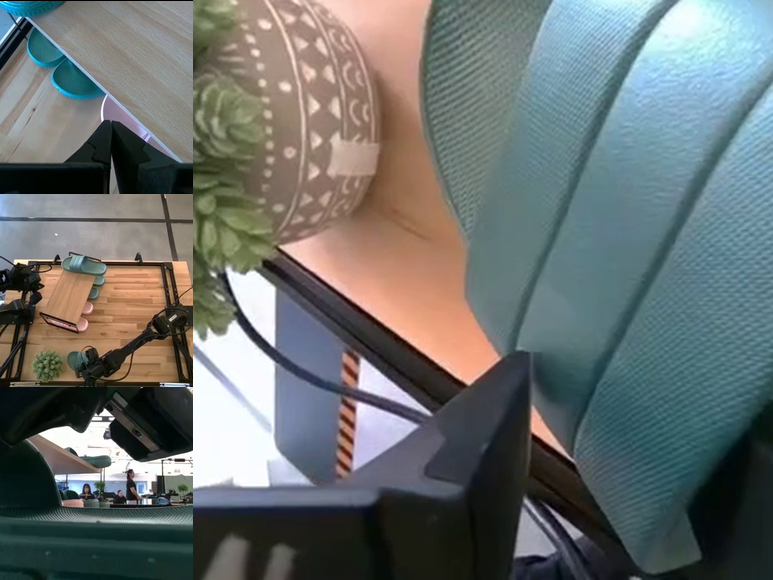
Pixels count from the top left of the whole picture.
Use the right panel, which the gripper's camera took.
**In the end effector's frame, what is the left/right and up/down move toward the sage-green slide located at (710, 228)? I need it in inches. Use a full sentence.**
The end effector points straight at the sage-green slide located at (710, 228) after shifting 0.5 inches to the right and 1.4 inches up.

